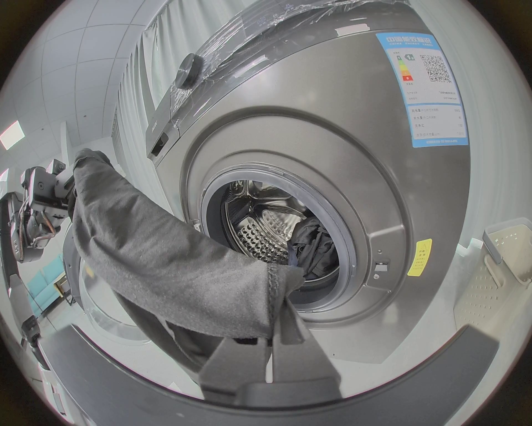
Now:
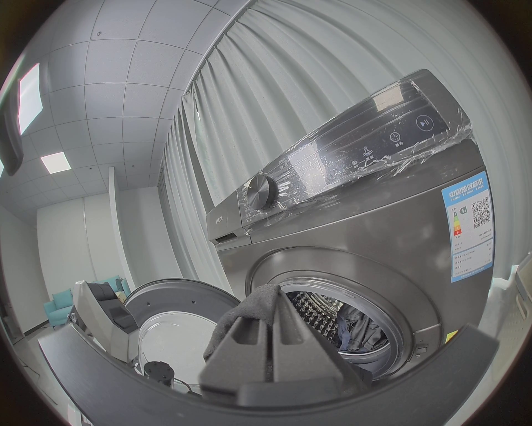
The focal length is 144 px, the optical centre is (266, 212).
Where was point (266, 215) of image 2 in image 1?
[189, 92]
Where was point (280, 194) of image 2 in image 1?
[205, 66]
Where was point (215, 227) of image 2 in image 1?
[151, 136]
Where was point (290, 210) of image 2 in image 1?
[212, 77]
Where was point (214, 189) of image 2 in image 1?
hidden
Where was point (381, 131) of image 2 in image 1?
out of view
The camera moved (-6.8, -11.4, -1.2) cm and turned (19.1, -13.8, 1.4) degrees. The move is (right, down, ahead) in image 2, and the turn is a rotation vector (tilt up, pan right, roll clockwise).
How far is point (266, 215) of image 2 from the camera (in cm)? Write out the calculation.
Same point in image 1: (189, 92)
Lens distortion: too large to triangulate
Depth by eye ≈ 24.1 cm
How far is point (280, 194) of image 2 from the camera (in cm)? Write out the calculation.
Same point in image 1: (205, 66)
Lens distortion: too large to triangulate
Depth by eye ≈ 21.7 cm
